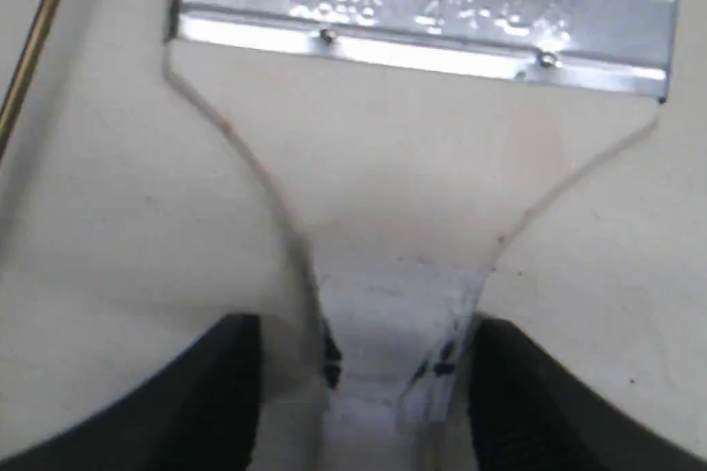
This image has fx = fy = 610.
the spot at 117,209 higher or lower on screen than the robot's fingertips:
higher
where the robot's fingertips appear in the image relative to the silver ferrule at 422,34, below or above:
below
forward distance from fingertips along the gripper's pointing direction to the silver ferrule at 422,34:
0.8 inches
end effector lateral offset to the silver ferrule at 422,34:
0.4 inches to the right
